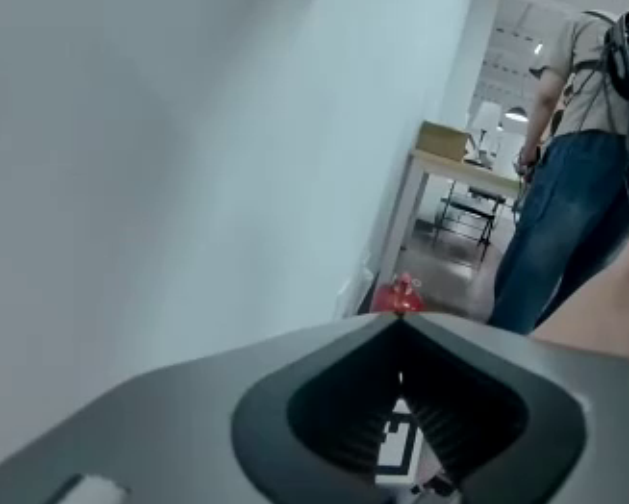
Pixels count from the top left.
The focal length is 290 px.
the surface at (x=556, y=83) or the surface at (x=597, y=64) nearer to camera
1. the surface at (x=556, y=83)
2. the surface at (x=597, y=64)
2. the surface at (x=597, y=64)
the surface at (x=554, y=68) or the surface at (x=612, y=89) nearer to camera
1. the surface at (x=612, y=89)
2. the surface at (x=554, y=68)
1. the surface at (x=612, y=89)
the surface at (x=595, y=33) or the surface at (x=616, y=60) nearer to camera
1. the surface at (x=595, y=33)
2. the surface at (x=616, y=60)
2. the surface at (x=616, y=60)
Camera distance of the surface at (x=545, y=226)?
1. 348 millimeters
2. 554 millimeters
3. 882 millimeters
2. 554 millimeters
